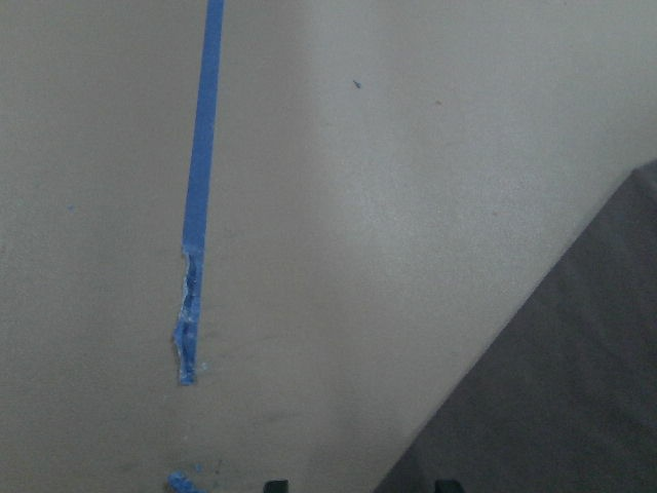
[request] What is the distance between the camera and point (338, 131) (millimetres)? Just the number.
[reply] 240
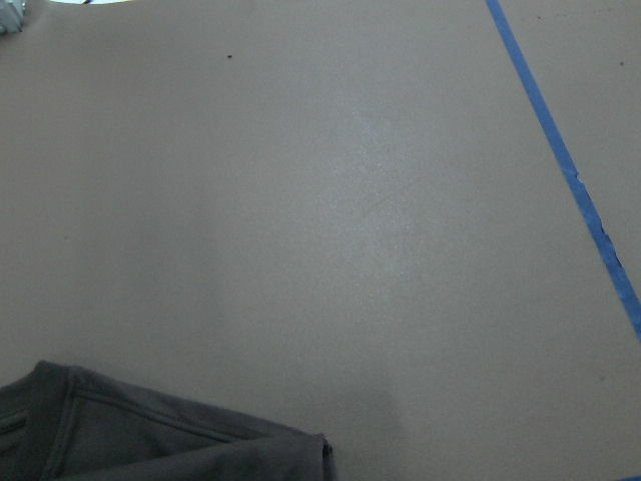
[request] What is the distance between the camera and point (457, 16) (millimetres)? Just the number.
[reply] 374
